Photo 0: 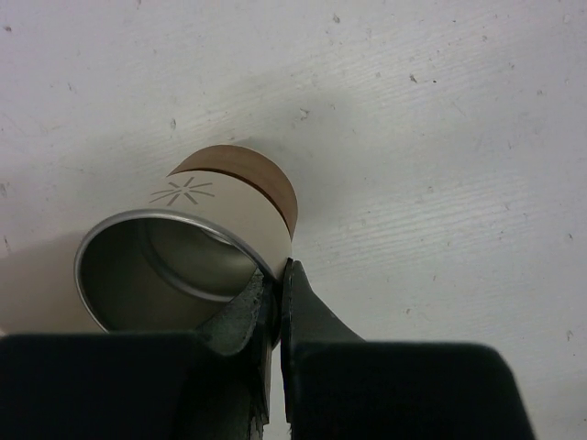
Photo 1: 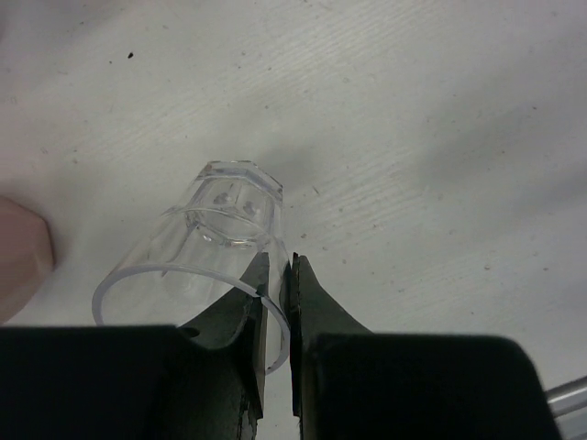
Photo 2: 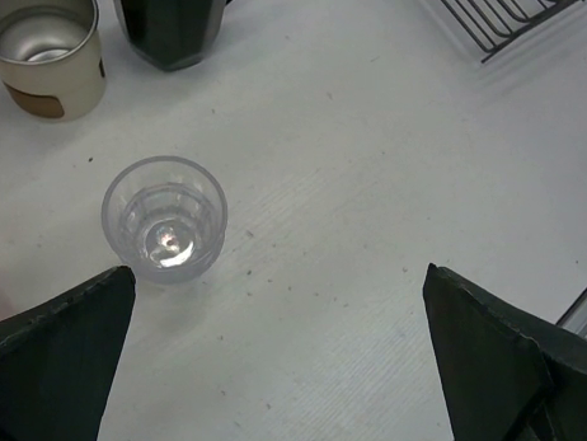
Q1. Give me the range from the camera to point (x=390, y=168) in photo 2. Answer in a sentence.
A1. The estimated depth of point (x=390, y=168) in photo 2 from the camera is 41.6 centimetres.

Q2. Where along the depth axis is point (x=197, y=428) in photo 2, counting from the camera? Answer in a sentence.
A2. The camera's distance to point (x=197, y=428) in photo 2 comes out to 32.5 centimetres.

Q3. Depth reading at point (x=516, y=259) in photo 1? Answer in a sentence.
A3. Point (x=516, y=259) in photo 1 appears at a camera distance of 23.3 centimetres.

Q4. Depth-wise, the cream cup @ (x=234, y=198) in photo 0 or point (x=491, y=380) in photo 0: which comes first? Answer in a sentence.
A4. Comparing how far the cream cup @ (x=234, y=198) in photo 0 and point (x=491, y=380) in photo 0 are from the camera, the nearer is point (x=491, y=380) in photo 0.

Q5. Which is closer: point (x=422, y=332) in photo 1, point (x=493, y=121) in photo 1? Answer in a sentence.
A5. Point (x=422, y=332) in photo 1 and point (x=493, y=121) in photo 1 differ in depth, and the closer of them is point (x=493, y=121) in photo 1.

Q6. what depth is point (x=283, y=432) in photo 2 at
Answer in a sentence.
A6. From where the picture was taken, point (x=283, y=432) in photo 2 is about 33.6 centimetres away.

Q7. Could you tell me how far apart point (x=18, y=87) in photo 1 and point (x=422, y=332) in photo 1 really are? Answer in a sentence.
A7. Point (x=422, y=332) in photo 1 lies at a distance from point (x=18, y=87) in photo 1 of about 29.2 centimetres.

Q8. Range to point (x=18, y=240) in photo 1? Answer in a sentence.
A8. The estimated depth of point (x=18, y=240) in photo 1 from the camera is 19.3 centimetres.

